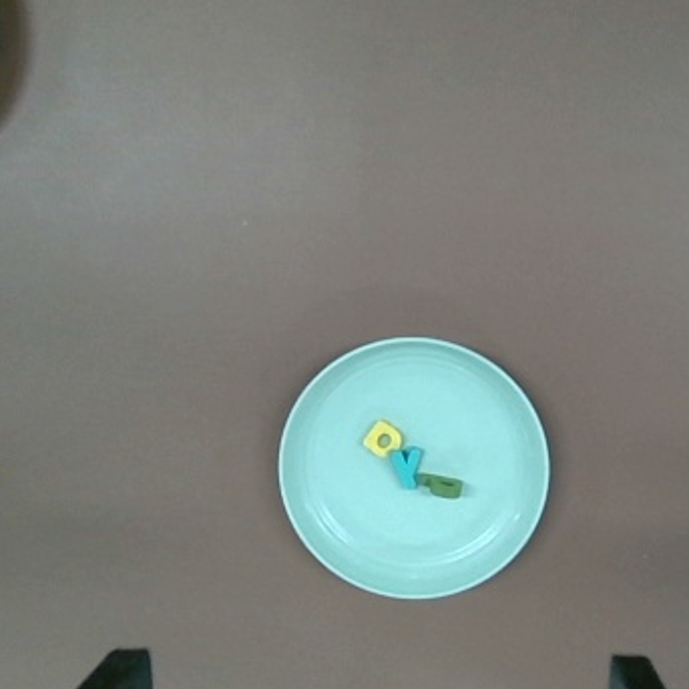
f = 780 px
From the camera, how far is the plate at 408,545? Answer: ~0.603 metres.
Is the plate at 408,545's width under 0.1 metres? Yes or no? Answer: No.
